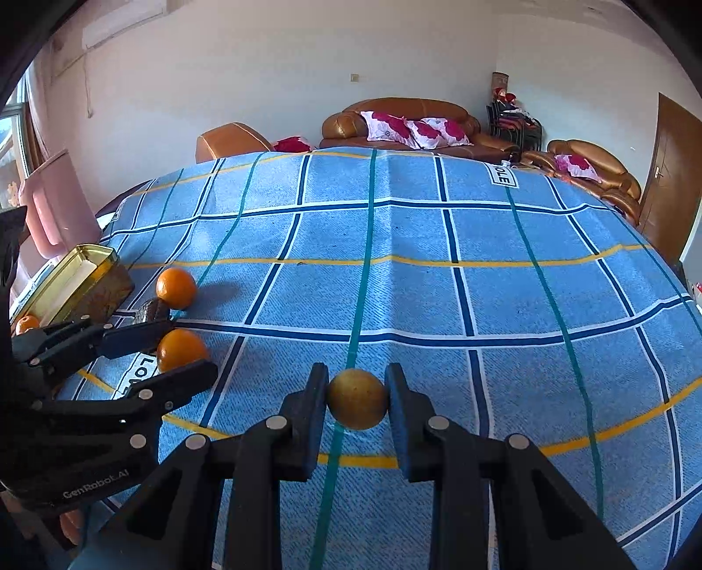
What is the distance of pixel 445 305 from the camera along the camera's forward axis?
0.185 meters

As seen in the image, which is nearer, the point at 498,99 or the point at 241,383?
the point at 241,383

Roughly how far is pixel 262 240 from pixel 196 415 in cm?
18.5

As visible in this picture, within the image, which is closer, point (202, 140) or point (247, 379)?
point (247, 379)

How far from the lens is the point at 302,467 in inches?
2.54

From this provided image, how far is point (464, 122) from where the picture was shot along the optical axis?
2480 millimetres

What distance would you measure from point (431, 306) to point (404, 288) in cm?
2.5

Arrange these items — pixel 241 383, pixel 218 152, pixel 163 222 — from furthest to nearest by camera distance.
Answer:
1. pixel 218 152
2. pixel 163 222
3. pixel 241 383

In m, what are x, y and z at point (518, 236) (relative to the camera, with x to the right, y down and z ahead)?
(0.159, -0.064, 0.221)

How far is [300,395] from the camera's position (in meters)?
0.094

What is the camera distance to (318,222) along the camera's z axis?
0.874 ft

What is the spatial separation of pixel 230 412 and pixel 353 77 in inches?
116.82

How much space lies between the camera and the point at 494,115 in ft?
8.679

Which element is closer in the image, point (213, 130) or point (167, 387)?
point (167, 387)

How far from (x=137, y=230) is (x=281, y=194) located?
26.1cm

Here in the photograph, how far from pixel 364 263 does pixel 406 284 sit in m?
0.043

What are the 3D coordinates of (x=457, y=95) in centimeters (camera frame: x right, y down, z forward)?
(135.1, -270.2, 256.4)

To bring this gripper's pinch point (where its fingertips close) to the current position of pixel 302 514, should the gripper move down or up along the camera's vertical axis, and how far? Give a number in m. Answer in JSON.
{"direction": "down", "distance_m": 0.062}

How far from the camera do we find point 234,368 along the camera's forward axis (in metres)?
0.156

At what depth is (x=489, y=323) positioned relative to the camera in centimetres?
16.9

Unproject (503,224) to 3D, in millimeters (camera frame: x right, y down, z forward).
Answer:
(148, -77, 231)

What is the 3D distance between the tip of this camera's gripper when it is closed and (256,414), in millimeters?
61

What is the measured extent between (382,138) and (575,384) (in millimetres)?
2291

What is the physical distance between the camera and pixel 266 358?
161mm

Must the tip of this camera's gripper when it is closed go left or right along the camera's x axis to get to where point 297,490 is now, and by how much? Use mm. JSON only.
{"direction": "left", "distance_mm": 28}

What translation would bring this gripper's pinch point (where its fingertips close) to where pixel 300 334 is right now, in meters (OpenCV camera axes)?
(-0.036, -0.015, 0.045)

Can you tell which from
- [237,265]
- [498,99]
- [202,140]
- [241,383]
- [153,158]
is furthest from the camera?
[498,99]
